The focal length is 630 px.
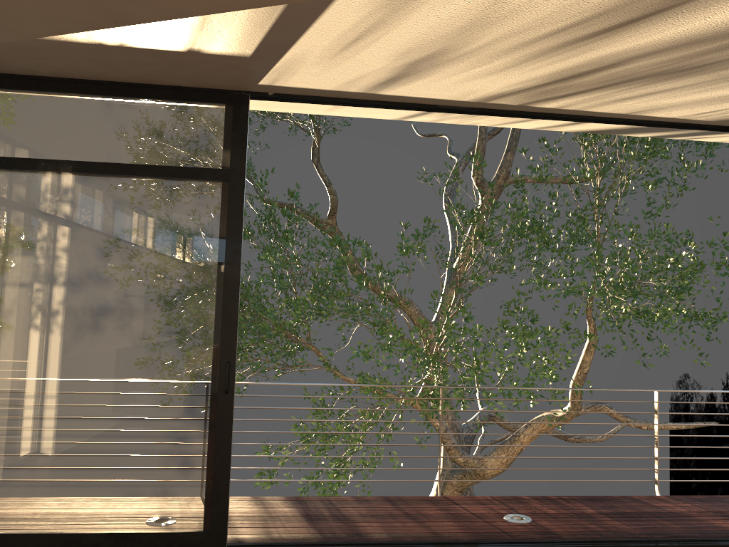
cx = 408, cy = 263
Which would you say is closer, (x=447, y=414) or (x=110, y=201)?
(x=110, y=201)

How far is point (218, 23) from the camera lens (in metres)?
2.25

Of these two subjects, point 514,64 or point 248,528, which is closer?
point 514,64

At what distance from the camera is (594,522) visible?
3971mm

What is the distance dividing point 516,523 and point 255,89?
301 centimetres

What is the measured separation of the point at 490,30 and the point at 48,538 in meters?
3.24

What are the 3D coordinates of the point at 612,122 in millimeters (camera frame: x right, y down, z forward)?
(1244, -864, 3833)

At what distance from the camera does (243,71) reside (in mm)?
3022

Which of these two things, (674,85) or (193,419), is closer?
(674,85)

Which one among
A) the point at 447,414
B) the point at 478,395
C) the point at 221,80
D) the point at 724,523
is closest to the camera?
the point at 221,80

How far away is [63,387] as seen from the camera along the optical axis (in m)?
3.29

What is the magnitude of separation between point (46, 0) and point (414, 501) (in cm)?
354

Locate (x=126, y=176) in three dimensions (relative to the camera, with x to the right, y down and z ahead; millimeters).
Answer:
(-1527, -471, 3406)

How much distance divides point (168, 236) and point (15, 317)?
87 centimetres

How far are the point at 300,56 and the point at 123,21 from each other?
0.69m

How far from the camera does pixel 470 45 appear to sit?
2.38 meters

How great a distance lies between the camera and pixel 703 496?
4.65 m

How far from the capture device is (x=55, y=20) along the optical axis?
2389 mm

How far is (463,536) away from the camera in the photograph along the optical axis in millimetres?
3642

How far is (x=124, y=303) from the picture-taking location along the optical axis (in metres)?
3.35

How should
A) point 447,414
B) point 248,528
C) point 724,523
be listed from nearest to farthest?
point 248,528 < point 724,523 < point 447,414

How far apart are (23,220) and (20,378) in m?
0.83

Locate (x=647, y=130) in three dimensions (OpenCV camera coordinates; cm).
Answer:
(161, -90, 424)
